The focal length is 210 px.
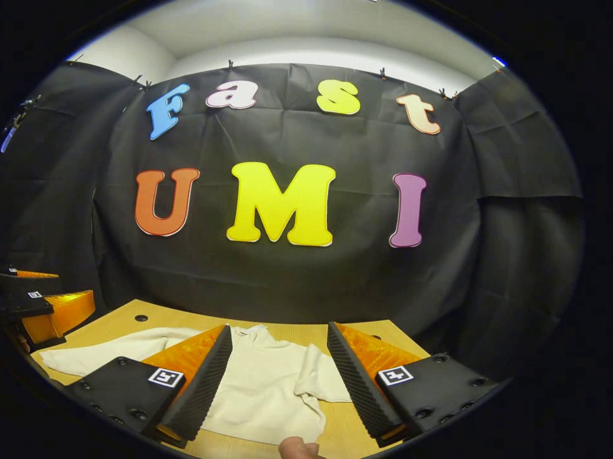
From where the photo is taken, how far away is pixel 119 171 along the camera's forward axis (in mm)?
636

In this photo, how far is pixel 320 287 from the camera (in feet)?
2.35

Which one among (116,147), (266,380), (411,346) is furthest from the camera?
(116,147)

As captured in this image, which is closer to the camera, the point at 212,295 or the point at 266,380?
the point at 266,380

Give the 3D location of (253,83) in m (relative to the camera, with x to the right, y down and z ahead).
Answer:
(-0.234, -0.842, 0.764)

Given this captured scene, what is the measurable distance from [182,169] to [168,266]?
44.7 cm

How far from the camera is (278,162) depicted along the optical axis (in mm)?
731

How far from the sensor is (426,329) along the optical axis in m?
0.73

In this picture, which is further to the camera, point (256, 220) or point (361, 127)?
point (361, 127)

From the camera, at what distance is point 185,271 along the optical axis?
0.67m

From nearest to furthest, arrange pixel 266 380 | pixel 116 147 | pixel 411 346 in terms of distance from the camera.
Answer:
pixel 266 380 < pixel 411 346 < pixel 116 147

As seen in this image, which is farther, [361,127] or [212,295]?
[361,127]

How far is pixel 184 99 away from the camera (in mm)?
694

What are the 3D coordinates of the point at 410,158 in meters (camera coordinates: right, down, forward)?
(0.476, -0.358, 0.788)

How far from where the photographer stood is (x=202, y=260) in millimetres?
677

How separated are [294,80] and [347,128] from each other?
1.397 feet

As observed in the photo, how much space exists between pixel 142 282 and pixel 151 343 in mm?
406

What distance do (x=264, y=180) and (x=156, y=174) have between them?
0.48 m

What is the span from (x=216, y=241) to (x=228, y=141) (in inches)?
17.90

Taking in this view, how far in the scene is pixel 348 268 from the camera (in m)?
0.72

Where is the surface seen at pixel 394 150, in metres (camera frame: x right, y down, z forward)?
(0.399, -0.391, 0.790)

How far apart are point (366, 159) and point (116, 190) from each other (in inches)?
44.75

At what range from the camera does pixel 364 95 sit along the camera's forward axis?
0.82 m
